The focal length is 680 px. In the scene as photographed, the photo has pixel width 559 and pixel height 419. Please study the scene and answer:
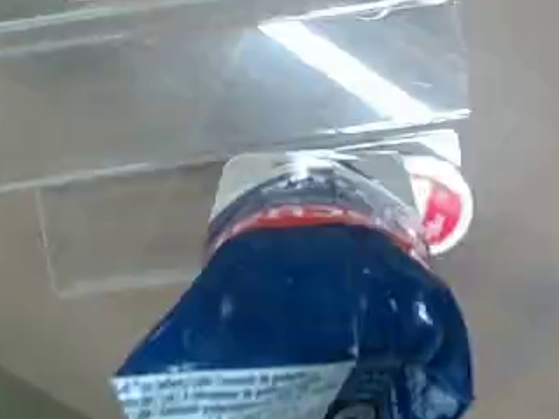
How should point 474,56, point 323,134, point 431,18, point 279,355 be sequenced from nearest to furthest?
point 279,355
point 431,18
point 323,134
point 474,56

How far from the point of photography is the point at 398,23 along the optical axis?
37.9 centimetres

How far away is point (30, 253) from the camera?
51.3 cm

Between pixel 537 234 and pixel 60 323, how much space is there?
354mm

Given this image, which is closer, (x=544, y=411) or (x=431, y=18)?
(x=431, y=18)

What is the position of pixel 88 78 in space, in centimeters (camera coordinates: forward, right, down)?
(46.0, -12.4, -8.7)

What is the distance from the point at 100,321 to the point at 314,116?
233mm

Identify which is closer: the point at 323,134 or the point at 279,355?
the point at 279,355

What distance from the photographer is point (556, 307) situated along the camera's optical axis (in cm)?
48.3

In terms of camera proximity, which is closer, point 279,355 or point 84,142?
point 279,355

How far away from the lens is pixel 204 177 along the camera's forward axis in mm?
490

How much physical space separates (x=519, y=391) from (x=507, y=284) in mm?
83

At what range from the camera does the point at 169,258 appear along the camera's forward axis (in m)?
0.503

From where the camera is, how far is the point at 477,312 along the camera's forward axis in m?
0.489

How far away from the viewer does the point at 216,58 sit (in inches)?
16.28

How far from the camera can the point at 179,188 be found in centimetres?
49.4

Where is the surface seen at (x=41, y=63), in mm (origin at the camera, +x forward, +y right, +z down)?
(469, -158, -98)

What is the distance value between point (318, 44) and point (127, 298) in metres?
0.240

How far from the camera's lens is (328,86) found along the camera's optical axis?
15.58 inches

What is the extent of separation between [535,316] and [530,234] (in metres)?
0.062

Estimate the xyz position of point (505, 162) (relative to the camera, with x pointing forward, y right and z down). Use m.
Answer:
(0.469, 0.162, -0.034)

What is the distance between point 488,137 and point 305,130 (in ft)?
0.480

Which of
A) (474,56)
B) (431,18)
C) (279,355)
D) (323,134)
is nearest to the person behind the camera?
(279,355)
